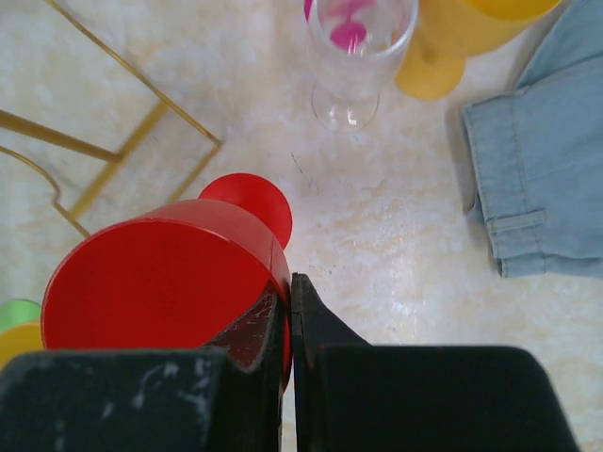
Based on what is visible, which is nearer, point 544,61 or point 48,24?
point 544,61

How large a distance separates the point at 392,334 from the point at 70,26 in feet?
1.56

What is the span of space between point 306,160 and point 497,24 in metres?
0.21

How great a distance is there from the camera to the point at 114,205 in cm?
39.9

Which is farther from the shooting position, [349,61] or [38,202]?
[38,202]

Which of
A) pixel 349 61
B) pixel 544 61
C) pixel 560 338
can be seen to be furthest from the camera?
pixel 560 338

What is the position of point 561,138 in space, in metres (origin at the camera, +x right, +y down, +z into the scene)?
(0.244, -0.085, 0.342)

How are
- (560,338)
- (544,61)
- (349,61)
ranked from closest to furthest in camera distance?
1. (349,61)
2. (544,61)
3. (560,338)

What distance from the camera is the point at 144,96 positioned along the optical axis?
39.2 cm

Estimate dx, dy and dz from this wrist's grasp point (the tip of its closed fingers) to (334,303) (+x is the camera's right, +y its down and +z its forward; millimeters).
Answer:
(38, 59, 242)

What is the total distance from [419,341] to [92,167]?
1.304 feet

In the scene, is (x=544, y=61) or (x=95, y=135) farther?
(x=95, y=135)

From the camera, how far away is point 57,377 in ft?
0.10

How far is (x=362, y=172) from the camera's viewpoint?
38.3cm

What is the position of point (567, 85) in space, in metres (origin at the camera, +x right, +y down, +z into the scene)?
(0.240, -0.130, 0.329)

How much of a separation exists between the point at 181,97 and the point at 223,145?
69mm

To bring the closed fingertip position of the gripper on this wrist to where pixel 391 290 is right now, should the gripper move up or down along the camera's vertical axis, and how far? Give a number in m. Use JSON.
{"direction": "down", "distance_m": 0.044}

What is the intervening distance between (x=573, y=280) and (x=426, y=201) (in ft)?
0.56

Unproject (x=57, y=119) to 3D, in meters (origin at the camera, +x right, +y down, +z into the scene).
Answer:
(-0.265, -0.120, 0.398)

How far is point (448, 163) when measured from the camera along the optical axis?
0.38 metres

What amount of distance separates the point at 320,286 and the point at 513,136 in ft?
0.77

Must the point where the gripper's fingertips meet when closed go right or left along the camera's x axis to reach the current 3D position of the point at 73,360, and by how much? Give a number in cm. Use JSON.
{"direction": "left", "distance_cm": 1.7}

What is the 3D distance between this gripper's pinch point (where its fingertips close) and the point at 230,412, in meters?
0.11

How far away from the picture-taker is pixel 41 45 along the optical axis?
1.295 feet

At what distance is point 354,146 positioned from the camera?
1.254ft

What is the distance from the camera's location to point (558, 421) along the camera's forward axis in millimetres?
31

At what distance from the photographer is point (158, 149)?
15.48 inches
